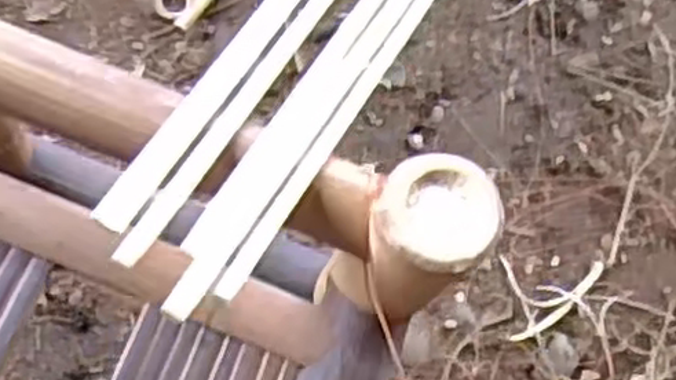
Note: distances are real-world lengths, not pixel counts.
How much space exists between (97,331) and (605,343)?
572 millimetres

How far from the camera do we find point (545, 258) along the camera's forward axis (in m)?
1.144

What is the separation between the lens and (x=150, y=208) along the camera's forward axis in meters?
0.568

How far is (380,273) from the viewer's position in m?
0.626

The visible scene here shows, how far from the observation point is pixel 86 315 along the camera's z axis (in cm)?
104.8

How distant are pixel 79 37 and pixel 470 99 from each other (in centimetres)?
47.1

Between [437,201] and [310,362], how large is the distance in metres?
0.187

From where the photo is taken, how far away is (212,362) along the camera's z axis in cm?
72.8

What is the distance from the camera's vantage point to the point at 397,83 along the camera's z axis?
3.853 feet

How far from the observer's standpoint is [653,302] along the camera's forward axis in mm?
1140

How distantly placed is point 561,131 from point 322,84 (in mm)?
570

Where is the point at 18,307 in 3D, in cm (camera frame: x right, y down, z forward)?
(-24.9, 9.2, 71.8)

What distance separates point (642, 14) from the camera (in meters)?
1.253

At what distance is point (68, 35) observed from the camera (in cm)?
112.7

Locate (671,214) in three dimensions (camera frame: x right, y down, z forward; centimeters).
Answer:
(38.3, 3.1, 118.2)

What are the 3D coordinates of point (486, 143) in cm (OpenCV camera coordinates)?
(17.0, -5.2, 116.3)
